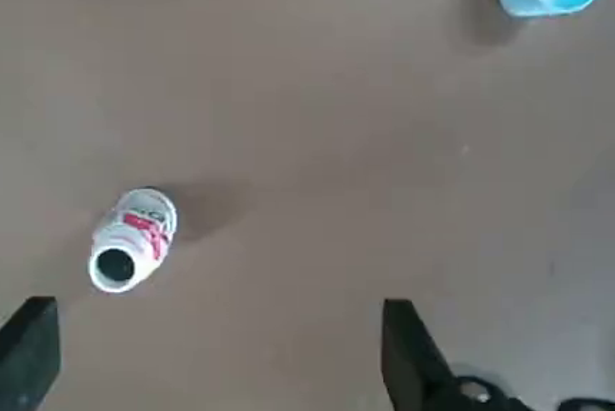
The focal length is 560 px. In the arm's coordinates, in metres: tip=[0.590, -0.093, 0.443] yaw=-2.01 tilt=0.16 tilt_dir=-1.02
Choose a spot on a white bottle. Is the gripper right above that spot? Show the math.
White bottle: pixel (132, 239)
Spot straight below the gripper: (217, 175)
Offset right in the picture ≈ -0.065 m
Offset up in the picture ≈ -0.033 m
Picture right, in the arm's axes = (cos(yaw), sin(yaw)) = (cos(-2.01), sin(-2.01)) = (-0.425, -0.905)
Picture up, in the arm's axes = (-sin(yaw), cos(yaw)) = (0.905, -0.425)
Move = offset right · picture right + offset up · picture up = -0.065 · (-0.425, -0.905) + (-0.033) · (0.905, -0.425) = (-0.002, 0.073) m
Goal = tip + move = (0.590, -0.093) + (-0.002, 0.073) = (0.588, -0.020) m
Distance to move = √((-0.002)² + 0.073²) = 0.073 m
Lined up (within 0.02 m)? 0.073 ≥ 0.02, so no
